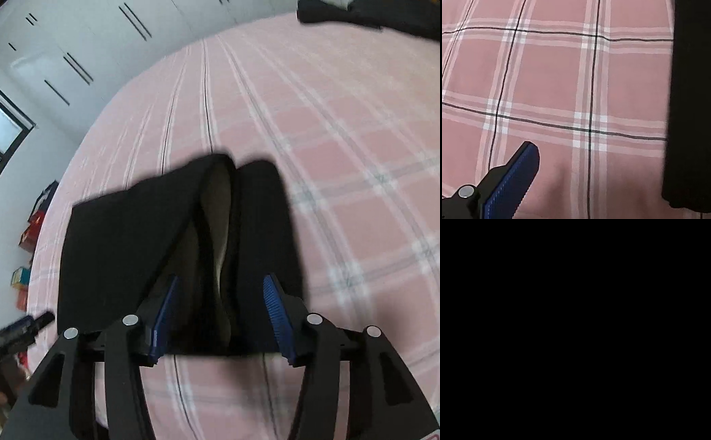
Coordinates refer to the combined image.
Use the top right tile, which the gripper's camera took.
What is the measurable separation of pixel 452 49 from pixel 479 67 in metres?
0.059

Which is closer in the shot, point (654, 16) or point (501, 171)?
point (501, 171)

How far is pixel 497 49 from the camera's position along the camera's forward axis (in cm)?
22.9

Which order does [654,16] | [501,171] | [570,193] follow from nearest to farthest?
[501,171]
[570,193]
[654,16]

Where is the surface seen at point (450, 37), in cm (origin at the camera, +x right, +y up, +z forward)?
(-16.5, 8.1, 25.6)

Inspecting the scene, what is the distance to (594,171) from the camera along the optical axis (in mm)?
175

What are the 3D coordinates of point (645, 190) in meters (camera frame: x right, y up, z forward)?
(0.048, -0.061, 0.161)

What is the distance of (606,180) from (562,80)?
0.297 feet

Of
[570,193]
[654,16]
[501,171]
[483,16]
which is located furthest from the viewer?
[483,16]

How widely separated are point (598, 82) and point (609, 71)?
14mm

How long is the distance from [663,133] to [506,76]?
5.90 inches

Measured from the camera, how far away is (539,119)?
7.72 inches

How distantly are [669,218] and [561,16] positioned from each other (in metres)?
0.208

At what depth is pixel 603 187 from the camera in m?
0.169

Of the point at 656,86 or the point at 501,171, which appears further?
the point at 656,86

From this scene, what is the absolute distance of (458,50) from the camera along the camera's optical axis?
243mm

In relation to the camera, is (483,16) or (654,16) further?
(483,16)

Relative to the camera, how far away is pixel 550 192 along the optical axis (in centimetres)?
17.6

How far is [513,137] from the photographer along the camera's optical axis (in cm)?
19.6

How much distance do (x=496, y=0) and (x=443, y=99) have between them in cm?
13.3

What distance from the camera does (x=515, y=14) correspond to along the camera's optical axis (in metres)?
0.239

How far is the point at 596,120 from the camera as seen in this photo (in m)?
0.186

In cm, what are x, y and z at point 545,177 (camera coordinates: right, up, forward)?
(-2.6, -5.4, 18.0)
